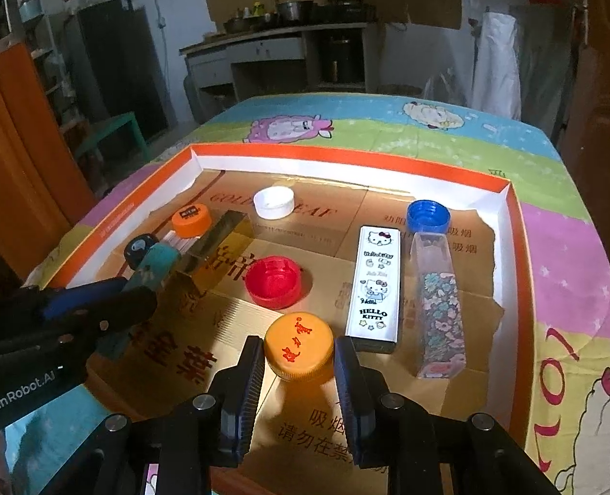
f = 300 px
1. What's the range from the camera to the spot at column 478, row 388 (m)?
0.115
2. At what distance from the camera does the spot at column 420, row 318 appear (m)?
0.132
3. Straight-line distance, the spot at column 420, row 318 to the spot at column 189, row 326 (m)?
0.127
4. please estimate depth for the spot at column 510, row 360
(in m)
0.111
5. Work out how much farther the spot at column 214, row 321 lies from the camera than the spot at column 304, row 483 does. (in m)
0.063
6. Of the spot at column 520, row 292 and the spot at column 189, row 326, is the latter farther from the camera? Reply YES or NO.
YES
